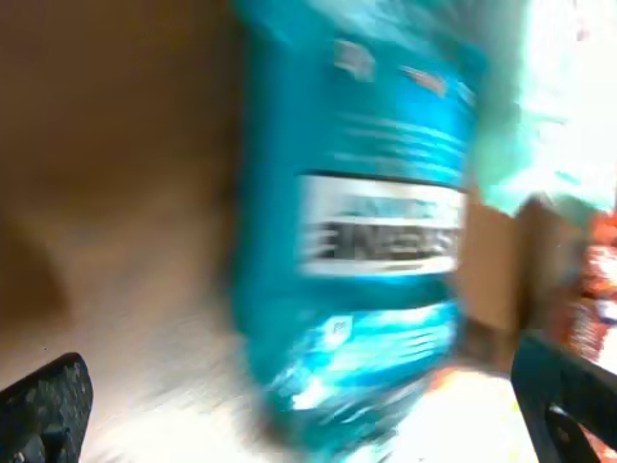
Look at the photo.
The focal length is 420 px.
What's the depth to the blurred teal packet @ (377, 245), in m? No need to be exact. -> 0.12
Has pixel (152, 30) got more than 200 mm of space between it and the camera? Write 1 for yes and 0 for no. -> 0
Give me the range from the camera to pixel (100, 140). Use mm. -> 106
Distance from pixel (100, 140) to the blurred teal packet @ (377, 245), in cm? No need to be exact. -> 8
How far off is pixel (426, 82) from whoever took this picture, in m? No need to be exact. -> 0.12
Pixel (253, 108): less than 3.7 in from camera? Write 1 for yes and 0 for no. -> 0
